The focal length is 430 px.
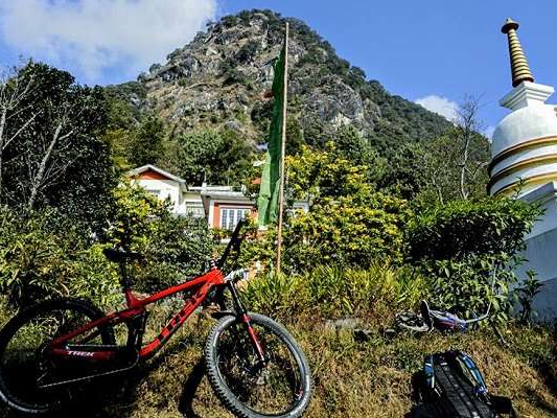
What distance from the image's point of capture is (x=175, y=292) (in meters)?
3.75

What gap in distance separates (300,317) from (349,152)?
36657 mm

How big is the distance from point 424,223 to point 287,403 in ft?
13.7

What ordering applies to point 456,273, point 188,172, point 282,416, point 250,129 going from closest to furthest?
point 282,416 → point 456,273 → point 188,172 → point 250,129

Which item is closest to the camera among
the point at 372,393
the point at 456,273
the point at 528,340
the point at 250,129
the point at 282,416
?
the point at 282,416

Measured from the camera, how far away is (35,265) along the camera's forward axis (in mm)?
6864

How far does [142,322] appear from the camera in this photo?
359 centimetres

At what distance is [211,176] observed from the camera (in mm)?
41968

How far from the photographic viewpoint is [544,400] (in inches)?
174

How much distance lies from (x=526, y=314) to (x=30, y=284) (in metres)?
7.46

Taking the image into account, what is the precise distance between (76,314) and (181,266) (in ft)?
44.7

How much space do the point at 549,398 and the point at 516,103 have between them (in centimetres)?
938

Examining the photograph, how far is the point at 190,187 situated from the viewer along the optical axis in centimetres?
3573

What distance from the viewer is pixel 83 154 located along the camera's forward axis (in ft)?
58.9

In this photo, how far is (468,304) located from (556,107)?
7604 millimetres

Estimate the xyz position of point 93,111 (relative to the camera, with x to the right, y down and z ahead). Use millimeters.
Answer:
(-8358, -4411, 19211)

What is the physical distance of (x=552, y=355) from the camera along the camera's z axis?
16.5ft

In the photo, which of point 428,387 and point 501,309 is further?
point 501,309

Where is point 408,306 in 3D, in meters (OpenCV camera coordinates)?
(1.77, 1.33, 5.92)

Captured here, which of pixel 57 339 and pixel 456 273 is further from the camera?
pixel 456 273

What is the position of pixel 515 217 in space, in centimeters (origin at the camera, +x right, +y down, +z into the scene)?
(354, 13, 652)

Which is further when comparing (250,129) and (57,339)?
(250,129)

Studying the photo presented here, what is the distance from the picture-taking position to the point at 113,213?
61.0 feet
